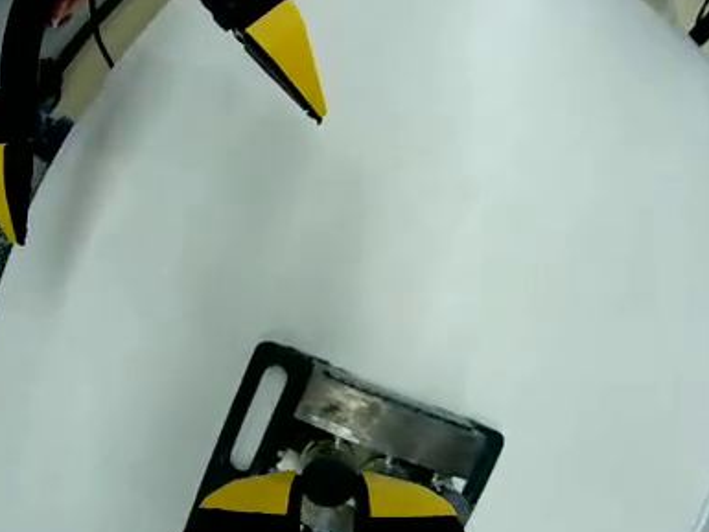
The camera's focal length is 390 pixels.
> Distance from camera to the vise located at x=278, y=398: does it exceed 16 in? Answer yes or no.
no
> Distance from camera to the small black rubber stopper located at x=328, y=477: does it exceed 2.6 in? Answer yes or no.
yes
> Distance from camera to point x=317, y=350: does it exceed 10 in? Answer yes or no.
no
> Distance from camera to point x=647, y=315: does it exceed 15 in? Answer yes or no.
no
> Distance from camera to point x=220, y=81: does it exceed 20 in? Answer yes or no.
no
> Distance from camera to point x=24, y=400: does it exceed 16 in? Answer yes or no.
no
